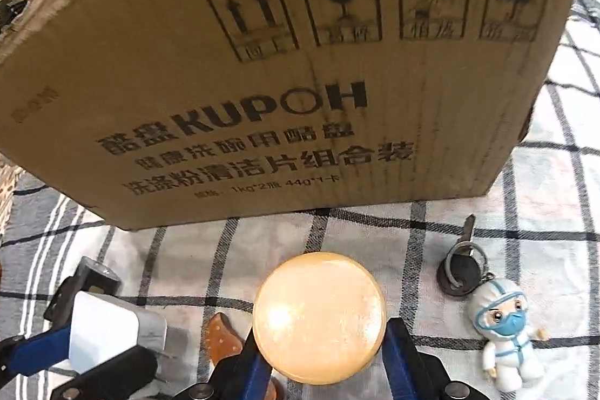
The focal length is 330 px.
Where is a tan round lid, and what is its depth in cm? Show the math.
Location: (320, 305)
Edges: (253, 318), (385, 318)
Size in pixels = 385 − 253 = 132 px
True size ≈ 3.9 cm
Distance from the camera = focal length × true size ÷ size in pixels = 330 × 3.9 ÷ 132 = 9.8 cm
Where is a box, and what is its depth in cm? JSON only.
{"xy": [281, 42], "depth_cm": 7.6}
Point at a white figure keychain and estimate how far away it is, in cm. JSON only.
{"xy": [497, 305], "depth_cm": 12.4}
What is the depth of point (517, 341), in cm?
12.3
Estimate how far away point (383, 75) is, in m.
0.09
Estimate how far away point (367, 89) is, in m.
0.09
